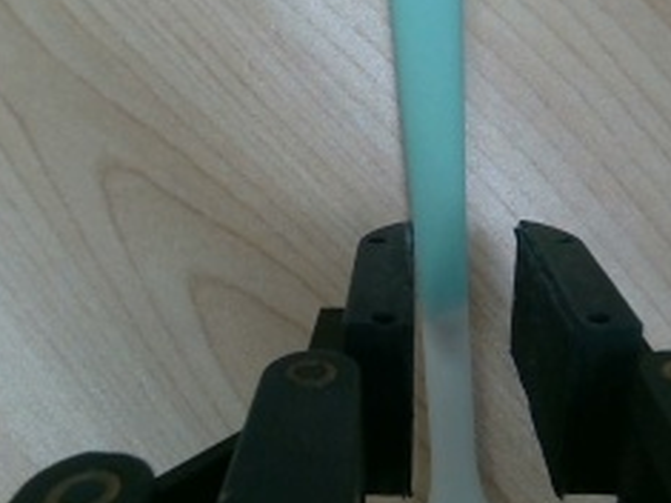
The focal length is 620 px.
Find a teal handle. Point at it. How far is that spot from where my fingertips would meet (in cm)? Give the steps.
Where the fingertips would meet: at (461, 270), depth ~ 11.2 cm
Teal handle: at (432, 70), depth ~ 12.3 cm
Forward = object depth - fingertip depth = 12.3 - 11.2 = 1.1 cm
Right of the fingertips ~ -0.5 cm
Down from the fingertips ~ -3.9 cm
Straight-line distance = sqrt(forward**2 + right**2 + down**2) = sqrt(1.1**2 + (-0.5)**2 + (-3.9)**2) = 4.1 cm
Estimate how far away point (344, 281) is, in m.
0.126
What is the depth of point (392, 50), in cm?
12.7
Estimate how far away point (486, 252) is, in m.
0.122
